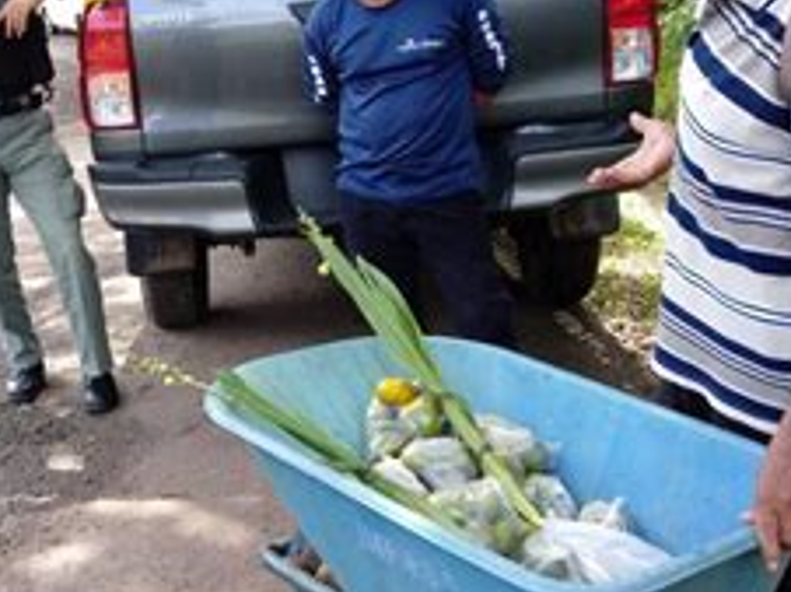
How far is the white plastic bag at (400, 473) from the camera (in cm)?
211.0
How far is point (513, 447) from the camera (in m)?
2.23
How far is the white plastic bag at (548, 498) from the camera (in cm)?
213.3
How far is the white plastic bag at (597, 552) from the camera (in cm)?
189.2
